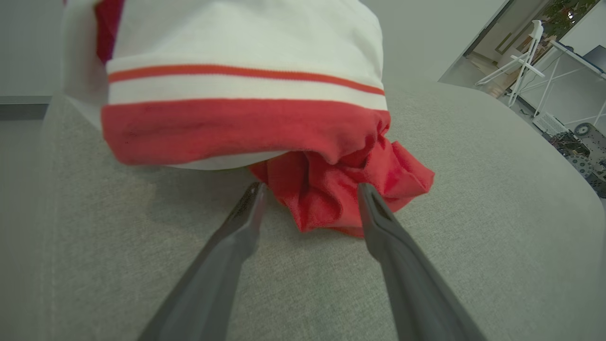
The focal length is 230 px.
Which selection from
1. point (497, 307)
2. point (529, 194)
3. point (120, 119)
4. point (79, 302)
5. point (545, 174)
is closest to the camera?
point (120, 119)

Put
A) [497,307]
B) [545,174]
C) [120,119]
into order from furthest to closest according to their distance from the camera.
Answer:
[545,174] > [497,307] > [120,119]

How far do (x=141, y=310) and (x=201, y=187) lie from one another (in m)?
0.075

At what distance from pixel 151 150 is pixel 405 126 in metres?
0.302

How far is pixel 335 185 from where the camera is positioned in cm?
12.5

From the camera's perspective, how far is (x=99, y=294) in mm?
117

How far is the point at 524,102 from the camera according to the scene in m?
3.017

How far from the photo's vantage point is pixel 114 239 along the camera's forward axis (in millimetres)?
132

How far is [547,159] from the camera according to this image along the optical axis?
17.52 inches

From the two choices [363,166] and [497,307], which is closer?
[363,166]

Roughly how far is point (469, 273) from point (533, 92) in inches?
164.10

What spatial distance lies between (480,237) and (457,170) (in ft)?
0.299

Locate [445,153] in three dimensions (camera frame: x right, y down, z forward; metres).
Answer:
(0.186, -0.021, 0.298)

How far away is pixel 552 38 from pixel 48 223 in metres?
4.481

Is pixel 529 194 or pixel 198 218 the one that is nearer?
pixel 198 218

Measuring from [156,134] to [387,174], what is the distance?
117 mm

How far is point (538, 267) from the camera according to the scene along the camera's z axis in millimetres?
223

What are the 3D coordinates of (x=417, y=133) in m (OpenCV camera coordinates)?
(0.154, -0.048, 0.308)

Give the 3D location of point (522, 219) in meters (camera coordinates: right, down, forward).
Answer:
(0.260, 0.059, 0.265)

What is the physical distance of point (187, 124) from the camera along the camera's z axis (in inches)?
3.10

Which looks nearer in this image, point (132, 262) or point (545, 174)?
point (132, 262)

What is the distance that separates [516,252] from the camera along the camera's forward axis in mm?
224

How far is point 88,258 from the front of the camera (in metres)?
0.126
